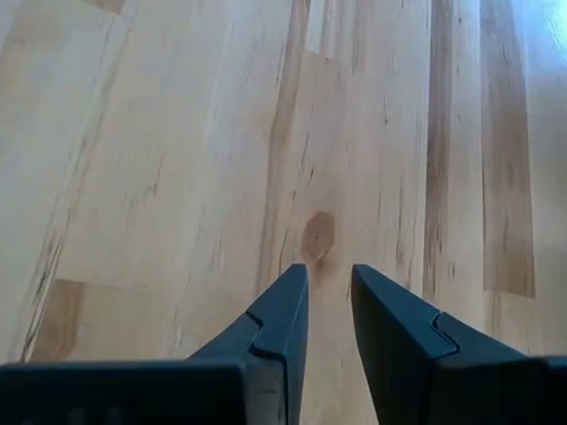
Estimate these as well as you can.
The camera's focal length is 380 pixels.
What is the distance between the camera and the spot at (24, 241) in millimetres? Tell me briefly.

I'd estimate 151 mm.

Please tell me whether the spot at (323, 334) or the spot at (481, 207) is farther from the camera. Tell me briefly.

That's the spot at (481, 207).

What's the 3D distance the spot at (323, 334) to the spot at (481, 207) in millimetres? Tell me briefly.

Roughly 133 mm.

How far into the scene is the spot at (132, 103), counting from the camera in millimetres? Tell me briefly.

Estimated at 177 mm.

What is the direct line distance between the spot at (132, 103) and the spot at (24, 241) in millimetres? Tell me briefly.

It's about 74 mm.

